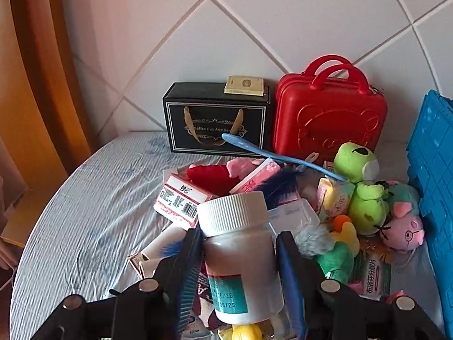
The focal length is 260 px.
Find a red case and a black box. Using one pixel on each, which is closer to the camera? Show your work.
Red case: pixel (321, 112), depth ≈ 57.8 cm
Black box: pixel (212, 112), depth ≈ 64.2 cm
Comparison: 57.8 < 64.2
Closer: red case
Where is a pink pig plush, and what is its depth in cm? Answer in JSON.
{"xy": [403, 233], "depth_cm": 47.0}
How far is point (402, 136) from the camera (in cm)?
81.1
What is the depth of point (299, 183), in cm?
51.4
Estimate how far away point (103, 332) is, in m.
0.066
